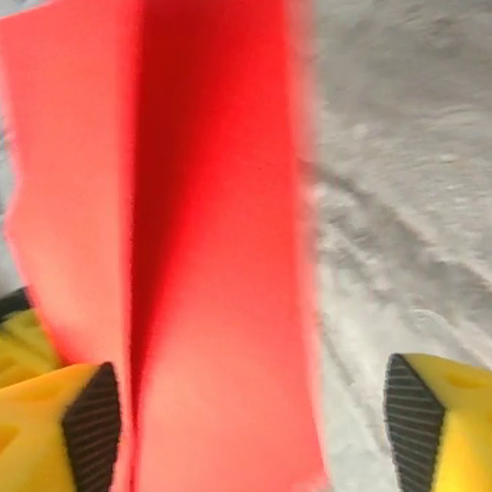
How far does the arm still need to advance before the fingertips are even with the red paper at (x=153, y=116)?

The red paper at (x=153, y=116): 3.2 centimetres.

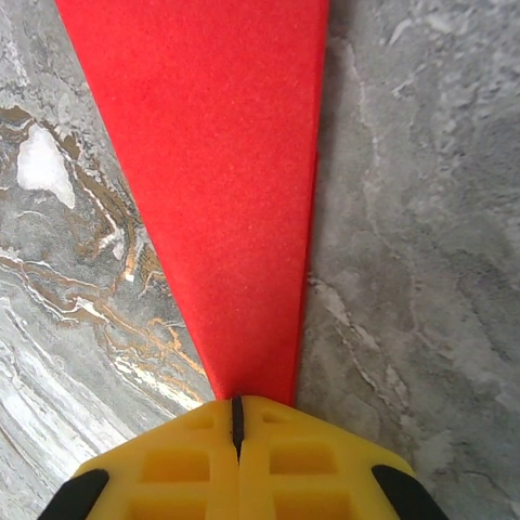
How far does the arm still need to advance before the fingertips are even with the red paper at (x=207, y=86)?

The red paper at (x=207, y=86): 0.6 centimetres.

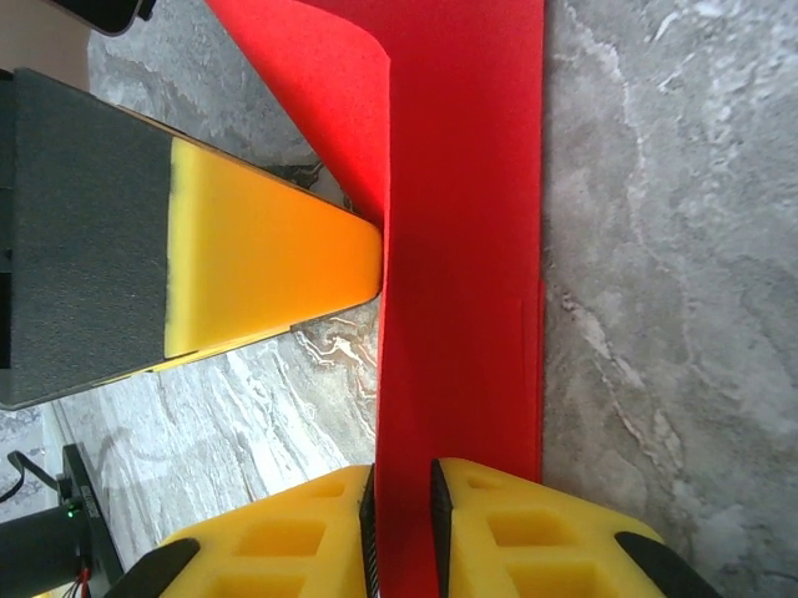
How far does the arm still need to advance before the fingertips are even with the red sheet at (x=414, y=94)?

The red sheet at (x=414, y=94): 1.8 centimetres.

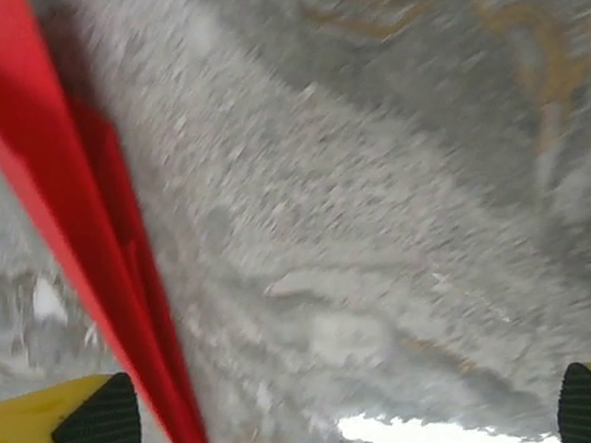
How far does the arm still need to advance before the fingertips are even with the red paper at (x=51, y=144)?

The red paper at (x=51, y=144): 10.0 centimetres.

